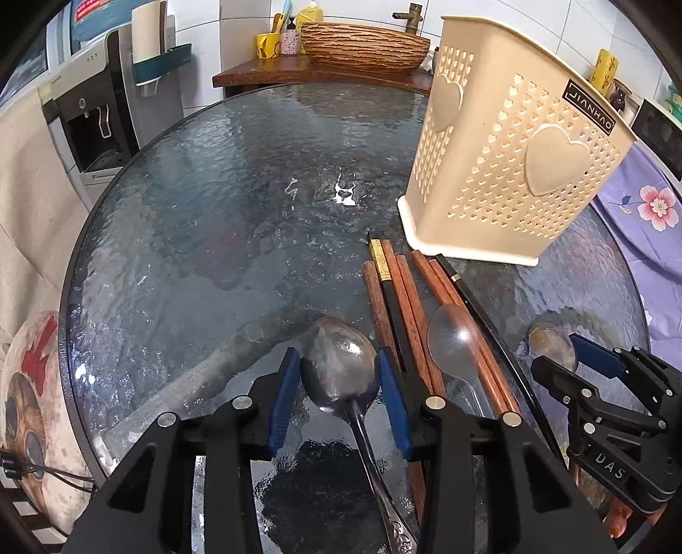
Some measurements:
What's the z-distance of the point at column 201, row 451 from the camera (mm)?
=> 60 mm
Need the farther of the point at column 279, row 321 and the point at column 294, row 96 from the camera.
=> the point at column 294, row 96
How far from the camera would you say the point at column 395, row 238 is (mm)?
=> 183 mm
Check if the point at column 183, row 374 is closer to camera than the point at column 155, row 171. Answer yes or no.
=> yes
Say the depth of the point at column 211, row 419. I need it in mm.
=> 68 mm
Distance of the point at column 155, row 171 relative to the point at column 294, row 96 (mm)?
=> 268 mm
